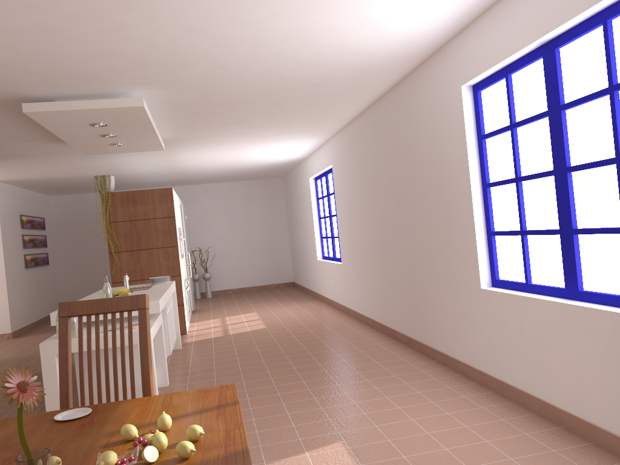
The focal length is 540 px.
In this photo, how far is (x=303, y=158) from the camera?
9.43 metres

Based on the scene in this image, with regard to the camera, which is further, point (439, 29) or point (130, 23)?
point (439, 29)

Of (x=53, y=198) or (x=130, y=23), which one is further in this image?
(x=53, y=198)

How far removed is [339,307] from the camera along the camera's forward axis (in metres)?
8.03

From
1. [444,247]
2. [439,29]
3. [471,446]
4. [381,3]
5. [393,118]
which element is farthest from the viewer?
[393,118]

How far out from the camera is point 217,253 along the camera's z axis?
1201cm

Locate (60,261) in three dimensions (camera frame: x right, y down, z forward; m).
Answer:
(-5.30, 0.61, 11.39)

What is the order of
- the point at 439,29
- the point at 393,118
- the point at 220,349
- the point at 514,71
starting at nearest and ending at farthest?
1. the point at 514,71
2. the point at 439,29
3. the point at 393,118
4. the point at 220,349

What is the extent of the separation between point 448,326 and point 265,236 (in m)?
8.17

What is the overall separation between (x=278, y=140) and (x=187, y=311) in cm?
280

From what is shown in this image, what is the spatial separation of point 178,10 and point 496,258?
2.59 meters

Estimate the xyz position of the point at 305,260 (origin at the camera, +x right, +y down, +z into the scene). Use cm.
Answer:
(-9, 54, 1056)

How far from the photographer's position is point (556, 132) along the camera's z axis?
9.71 feet

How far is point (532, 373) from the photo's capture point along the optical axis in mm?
3267

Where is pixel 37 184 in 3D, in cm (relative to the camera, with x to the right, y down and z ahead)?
(-477, -83, 938)

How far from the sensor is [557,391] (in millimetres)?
3043

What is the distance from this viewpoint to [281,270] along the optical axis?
12280 millimetres

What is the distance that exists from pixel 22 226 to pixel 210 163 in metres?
3.59

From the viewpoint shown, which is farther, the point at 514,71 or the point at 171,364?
the point at 171,364

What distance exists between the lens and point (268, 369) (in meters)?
4.94

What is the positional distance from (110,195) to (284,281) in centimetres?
582

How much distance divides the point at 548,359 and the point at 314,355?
2640mm

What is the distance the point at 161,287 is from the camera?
18.4 feet
